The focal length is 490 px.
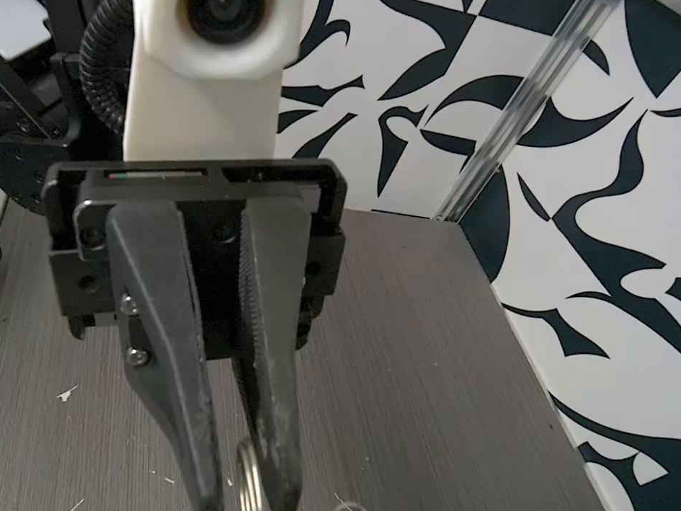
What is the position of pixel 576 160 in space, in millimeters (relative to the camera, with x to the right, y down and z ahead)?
(321, -123, 750)

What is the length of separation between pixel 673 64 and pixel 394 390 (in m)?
0.488

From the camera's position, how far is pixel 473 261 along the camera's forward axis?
2.769 feet

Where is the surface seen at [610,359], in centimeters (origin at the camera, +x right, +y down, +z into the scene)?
(33.3, 12.6, 67.5)

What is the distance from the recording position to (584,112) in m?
0.747

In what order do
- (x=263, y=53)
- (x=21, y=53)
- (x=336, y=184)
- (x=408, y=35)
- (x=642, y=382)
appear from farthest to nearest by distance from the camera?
1. (x=408, y=35)
2. (x=642, y=382)
3. (x=21, y=53)
4. (x=336, y=184)
5. (x=263, y=53)

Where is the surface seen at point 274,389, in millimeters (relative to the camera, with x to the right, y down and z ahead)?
(-17, 32, 119)

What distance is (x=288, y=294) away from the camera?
0.447 ft

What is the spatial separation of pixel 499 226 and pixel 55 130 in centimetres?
75.8

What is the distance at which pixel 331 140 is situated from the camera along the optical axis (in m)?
0.794

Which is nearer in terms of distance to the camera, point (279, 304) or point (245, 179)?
point (279, 304)

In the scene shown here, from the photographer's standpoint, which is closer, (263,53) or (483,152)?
(263,53)

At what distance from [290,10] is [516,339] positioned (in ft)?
2.349

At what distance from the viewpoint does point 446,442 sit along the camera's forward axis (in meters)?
0.582

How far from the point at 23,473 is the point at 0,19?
34.5 cm

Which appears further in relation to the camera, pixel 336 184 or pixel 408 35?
pixel 408 35

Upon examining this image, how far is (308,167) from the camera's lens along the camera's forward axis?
0.176m

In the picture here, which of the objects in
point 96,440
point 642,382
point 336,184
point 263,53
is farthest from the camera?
point 642,382

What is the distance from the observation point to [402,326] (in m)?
0.681

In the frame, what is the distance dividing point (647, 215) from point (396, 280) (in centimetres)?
30.9

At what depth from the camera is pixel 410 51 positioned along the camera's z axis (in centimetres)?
72.3

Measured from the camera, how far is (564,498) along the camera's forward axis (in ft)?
1.972

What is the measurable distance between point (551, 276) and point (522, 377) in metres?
0.150
